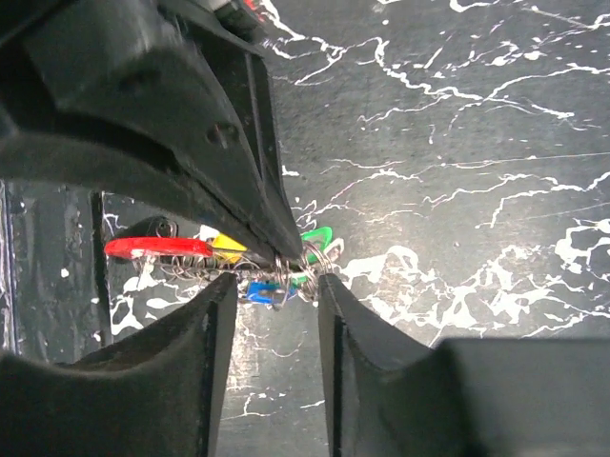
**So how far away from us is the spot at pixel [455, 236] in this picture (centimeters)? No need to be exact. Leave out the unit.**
28

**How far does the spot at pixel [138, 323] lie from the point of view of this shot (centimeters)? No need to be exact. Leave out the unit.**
29

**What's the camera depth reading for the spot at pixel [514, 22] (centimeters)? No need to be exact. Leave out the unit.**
28

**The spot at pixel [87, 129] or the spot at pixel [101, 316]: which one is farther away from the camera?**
spot at pixel [101, 316]

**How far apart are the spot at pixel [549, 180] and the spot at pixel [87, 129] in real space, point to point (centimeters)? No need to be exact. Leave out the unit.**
28

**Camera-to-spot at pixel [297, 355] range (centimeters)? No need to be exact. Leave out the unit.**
28

